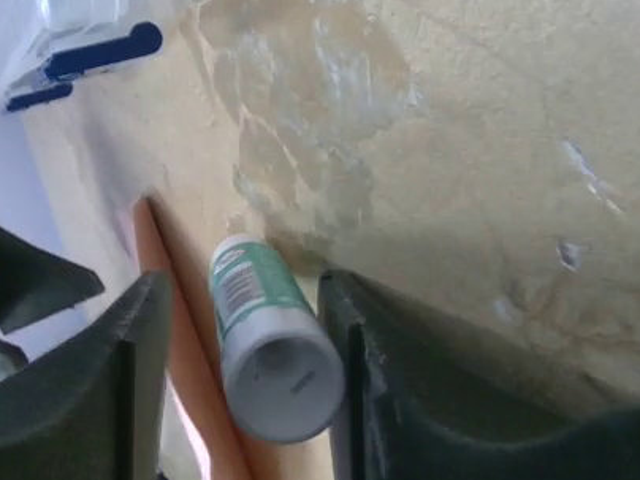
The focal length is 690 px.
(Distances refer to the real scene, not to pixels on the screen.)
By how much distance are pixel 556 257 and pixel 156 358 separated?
0.093 metres

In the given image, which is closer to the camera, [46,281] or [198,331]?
[198,331]

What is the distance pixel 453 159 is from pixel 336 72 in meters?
0.031

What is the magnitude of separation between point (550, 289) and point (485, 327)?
0.72 inches

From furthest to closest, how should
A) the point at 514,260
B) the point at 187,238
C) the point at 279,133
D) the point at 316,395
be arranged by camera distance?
the point at 187,238 > the point at 279,133 > the point at 316,395 > the point at 514,260

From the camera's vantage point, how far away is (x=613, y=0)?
7.1 centimetres

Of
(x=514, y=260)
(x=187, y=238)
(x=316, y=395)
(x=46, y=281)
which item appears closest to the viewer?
(x=514, y=260)

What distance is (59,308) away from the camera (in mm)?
348

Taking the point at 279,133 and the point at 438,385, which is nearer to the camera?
the point at 438,385

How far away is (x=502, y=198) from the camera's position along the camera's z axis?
0.097 metres

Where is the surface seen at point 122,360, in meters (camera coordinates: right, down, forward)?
(-0.033, 0.020, 0.113)

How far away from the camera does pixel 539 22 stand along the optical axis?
8.0 cm

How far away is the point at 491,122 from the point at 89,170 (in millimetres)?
351

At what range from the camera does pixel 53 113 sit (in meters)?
0.458

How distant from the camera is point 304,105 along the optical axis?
0.136m

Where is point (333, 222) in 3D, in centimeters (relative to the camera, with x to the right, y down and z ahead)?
(0.2, -0.4, 14.5)

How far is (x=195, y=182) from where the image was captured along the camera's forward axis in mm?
220

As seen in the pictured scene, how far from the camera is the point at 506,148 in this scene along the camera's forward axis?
0.092 metres

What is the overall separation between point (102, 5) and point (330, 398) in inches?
3.09

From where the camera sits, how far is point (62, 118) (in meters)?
0.425

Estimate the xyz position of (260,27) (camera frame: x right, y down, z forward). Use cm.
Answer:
(-1.3, -4.4, 14.1)

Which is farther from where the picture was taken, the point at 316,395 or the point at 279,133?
the point at 279,133

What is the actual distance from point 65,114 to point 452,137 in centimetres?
36.1
